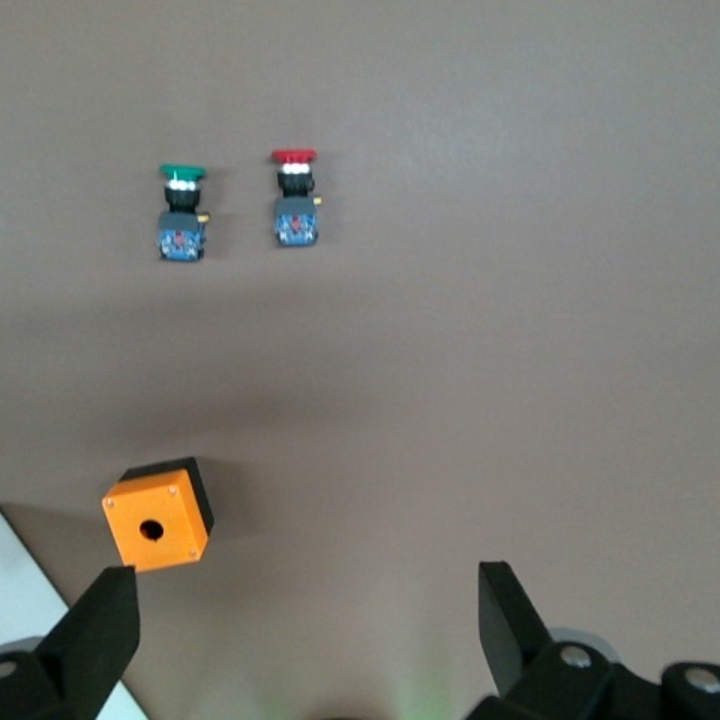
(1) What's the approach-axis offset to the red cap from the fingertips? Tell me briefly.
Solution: Roughly 0.335 metres.
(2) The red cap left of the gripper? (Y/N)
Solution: Y
